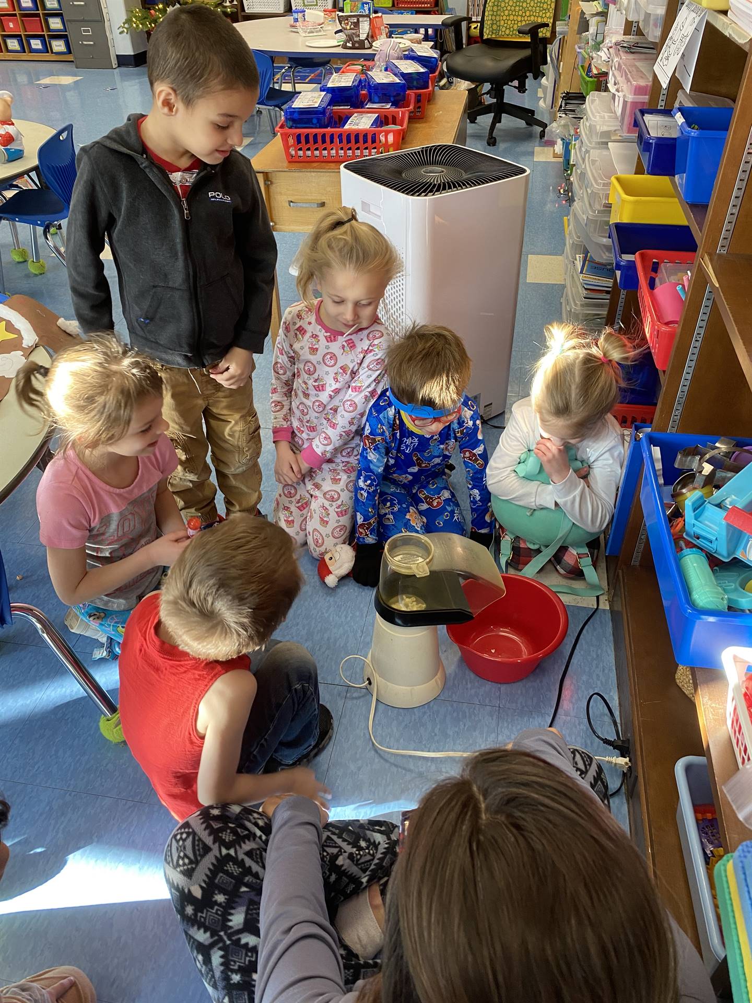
Find the depth of the point at (485, 632). Answer: That's 2.08 meters.
distance camera the white air purifier near (450, 249) Answer: Close to 2.30 meters.
the blue plastic bin near (694, 853) vs the yellow plastic basket near (644, 200), which is further away Answer: Looks like the yellow plastic basket.
How far off is the pink plastic basket near (344, 138) from whoever took this picture? Answer: Somewhere near 2.71 meters.
Give me the depth of the point at (23, 572). Answer: Looks like 2.23 meters.
the depth at the point at (240, 633)? Answer: About 1.48 meters.
how far away is the red plastic bowl near (513, 631) from the blue plastic bin near (694, 853) Answer: About 0.67 meters apart.
